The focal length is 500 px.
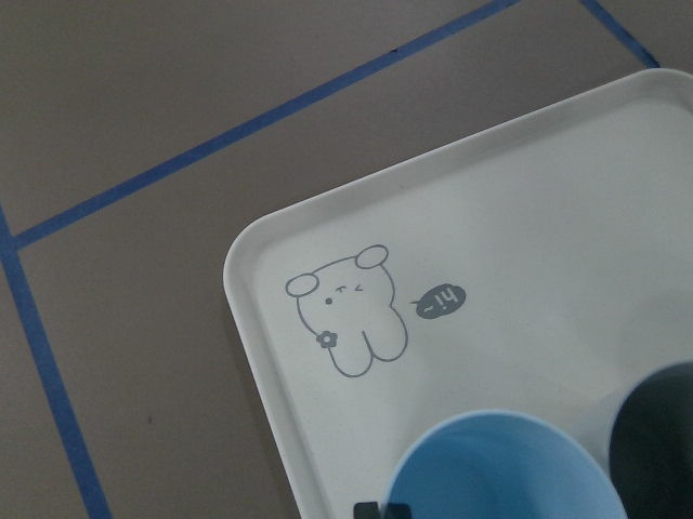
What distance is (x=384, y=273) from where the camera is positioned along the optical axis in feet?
0.911

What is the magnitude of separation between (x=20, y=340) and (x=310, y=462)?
0.171m

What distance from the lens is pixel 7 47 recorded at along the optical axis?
1.132 feet

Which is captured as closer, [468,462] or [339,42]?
[468,462]

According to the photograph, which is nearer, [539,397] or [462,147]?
[539,397]

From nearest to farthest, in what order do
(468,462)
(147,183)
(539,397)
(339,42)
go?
(468,462) → (539,397) → (147,183) → (339,42)

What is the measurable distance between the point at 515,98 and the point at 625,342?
0.160m

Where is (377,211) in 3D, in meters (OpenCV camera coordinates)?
(0.017, -0.030, 0.291)

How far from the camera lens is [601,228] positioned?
283 millimetres

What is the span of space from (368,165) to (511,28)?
0.465 feet

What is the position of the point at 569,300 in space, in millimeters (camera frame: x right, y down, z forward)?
(119, 20, 269)

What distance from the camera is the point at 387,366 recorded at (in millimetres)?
260

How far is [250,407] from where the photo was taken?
0.256 m

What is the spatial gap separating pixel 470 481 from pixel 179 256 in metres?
0.192

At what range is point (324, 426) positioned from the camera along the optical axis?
250 millimetres

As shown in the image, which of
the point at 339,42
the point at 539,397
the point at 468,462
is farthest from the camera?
the point at 339,42

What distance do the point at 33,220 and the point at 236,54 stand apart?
164 millimetres

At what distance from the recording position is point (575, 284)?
10.71 inches

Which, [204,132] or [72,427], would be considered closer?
[72,427]

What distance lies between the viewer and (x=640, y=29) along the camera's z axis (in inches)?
13.08

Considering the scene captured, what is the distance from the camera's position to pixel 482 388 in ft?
0.836

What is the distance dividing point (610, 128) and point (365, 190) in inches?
6.11

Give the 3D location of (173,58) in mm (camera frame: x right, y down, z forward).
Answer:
(-116, -136, 336)
